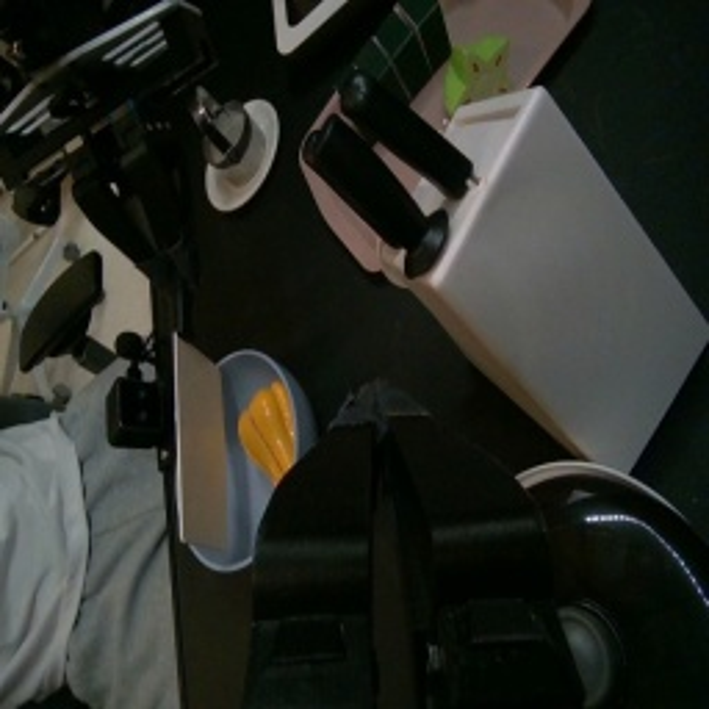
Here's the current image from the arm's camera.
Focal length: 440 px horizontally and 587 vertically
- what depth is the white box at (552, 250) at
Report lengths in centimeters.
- The white box at (552, 250) has a depth from the camera of 19.4 cm.
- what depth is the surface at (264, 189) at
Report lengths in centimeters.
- The surface at (264, 189) has a depth from the camera of 45.2 cm.
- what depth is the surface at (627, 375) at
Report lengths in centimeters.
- The surface at (627, 375) has a depth from the camera of 21.8 cm.
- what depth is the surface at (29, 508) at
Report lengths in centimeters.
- The surface at (29, 508) has a depth from the camera of 62.7 cm.
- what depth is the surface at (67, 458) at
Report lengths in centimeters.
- The surface at (67, 458) has a depth from the camera of 66.1 cm.
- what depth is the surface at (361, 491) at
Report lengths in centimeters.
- The surface at (361, 491) has a depth from the camera of 8.6 cm.
